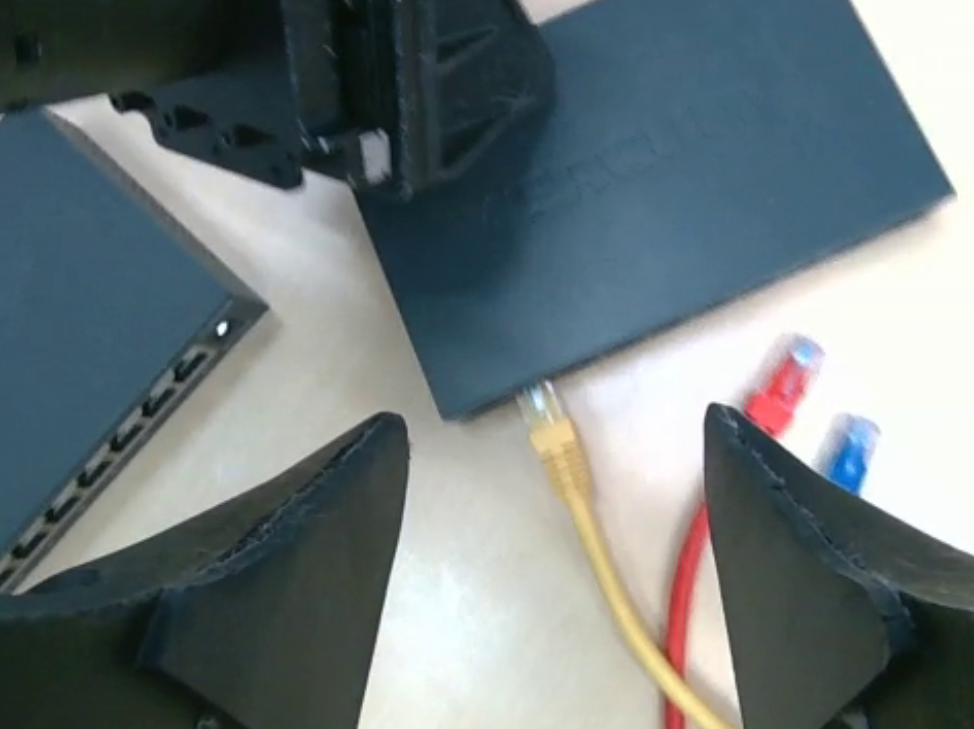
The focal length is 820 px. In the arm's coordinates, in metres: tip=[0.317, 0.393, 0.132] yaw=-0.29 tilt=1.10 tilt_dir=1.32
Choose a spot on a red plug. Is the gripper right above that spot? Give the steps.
Red plug: at (773, 406)
Spot straight below the gripper: (591, 461)
Offset right in the image ≈ 0.053 m
Offset up in the image ≈ 0.015 m
Image right, in the arm's axes = (cos(yaw), sin(yaw)) = (cos(-0.29), sin(-0.29)) = (0.958, -0.286)
Image up, in the arm's axes = (-sin(yaw), cos(yaw)) = (0.286, 0.958)
Move = offset right · image right + offset up · image up = 0.053 · (0.958, -0.286) + 0.015 · (0.286, 0.958) = (0.055, -0.001) m
New position = tip + move = (0.317, 0.393) + (0.055, -0.001) = (0.372, 0.392) m
Distance to move = √(0.055² + (-0.001)²) = 0.055 m
Lined up (within 0.02 m)? 0.055 ≥ 0.02, so no
